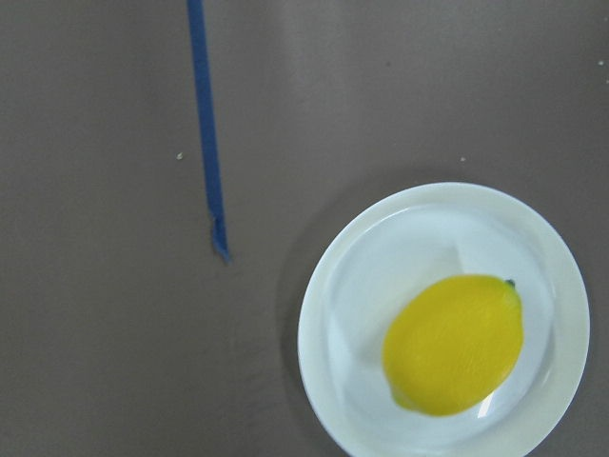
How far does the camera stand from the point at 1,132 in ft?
0.893

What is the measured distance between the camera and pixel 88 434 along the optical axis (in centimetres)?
27.9

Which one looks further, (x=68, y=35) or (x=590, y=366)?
(x=590, y=366)

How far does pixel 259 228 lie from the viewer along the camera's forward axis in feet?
0.932

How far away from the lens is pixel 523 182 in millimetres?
294

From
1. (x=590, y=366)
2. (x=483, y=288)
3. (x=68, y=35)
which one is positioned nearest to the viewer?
(x=483, y=288)

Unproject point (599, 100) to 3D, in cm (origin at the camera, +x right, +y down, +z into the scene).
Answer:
(19.8, -8.7, 29.5)

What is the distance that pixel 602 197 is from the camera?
0.975 ft

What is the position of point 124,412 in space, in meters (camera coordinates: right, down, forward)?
(-0.115, 0.116, 0.280)

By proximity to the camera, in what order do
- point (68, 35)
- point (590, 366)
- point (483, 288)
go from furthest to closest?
1. point (590, 366)
2. point (68, 35)
3. point (483, 288)

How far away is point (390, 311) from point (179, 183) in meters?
0.158

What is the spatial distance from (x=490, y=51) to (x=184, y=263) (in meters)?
0.243

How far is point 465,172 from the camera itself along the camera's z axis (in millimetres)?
291

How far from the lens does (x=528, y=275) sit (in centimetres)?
28.8

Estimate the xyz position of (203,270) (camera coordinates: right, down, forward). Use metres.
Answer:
(-0.065, 0.026, 0.282)

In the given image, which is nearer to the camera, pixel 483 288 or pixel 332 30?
pixel 483 288

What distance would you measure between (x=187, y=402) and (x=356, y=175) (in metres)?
0.182

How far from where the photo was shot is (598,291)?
0.978 feet

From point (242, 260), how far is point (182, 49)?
0.139 metres

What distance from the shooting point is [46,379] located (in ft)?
0.908

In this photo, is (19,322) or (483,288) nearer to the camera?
(483,288)

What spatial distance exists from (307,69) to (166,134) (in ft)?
0.324

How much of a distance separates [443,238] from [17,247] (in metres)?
0.269
